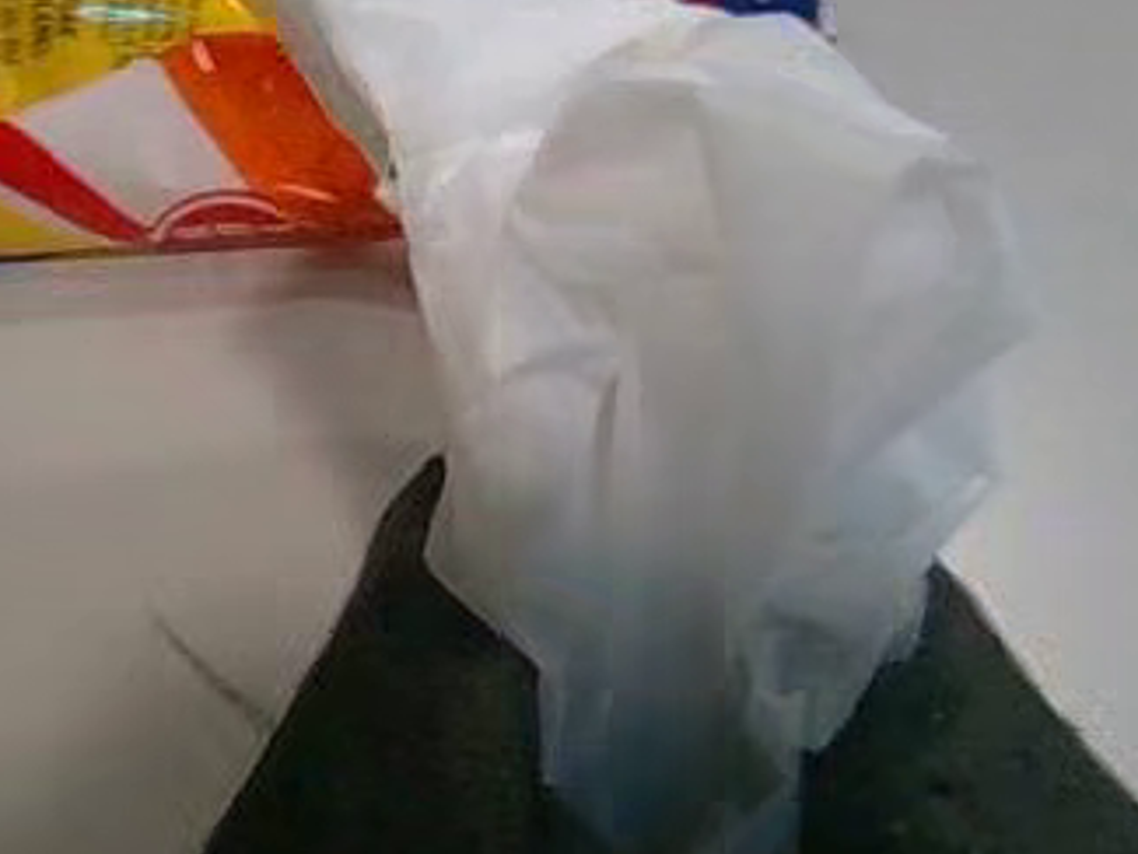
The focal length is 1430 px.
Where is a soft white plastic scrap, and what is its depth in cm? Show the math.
Position in the image: (716, 285)
Edges: (430, 326), (947, 140)
Size in the image = √((947 − 430)² + (326 − 140)²) = 549 px
Real size ≈ 2.8 cm
Depth = focal length × real size / size in the image = 1430 × 2.8 / 549 = 7.3 cm
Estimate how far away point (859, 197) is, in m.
0.07
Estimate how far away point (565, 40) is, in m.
0.09
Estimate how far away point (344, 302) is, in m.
0.15
